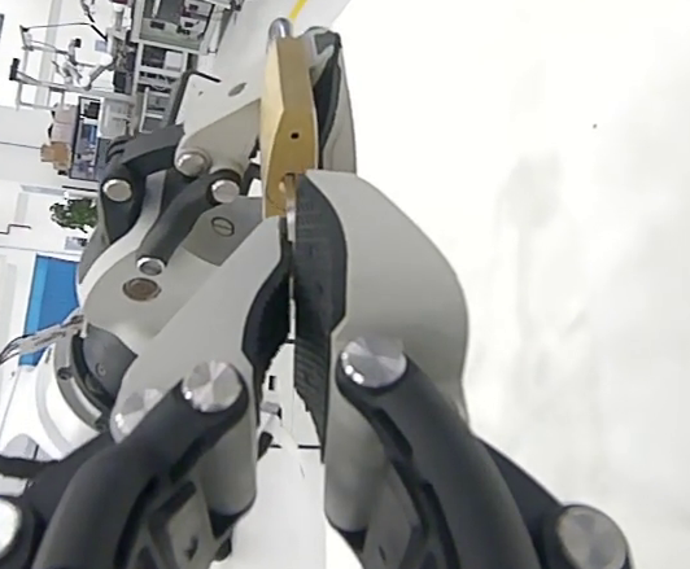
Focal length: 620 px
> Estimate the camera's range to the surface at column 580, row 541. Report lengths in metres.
0.076 metres
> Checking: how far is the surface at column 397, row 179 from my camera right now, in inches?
19.0 inches
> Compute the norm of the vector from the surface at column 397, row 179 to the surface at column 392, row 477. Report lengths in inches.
16.4 inches
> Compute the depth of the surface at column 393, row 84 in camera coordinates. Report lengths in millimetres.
496 millimetres
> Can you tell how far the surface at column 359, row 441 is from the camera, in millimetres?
88 millimetres
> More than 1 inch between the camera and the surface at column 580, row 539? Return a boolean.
true
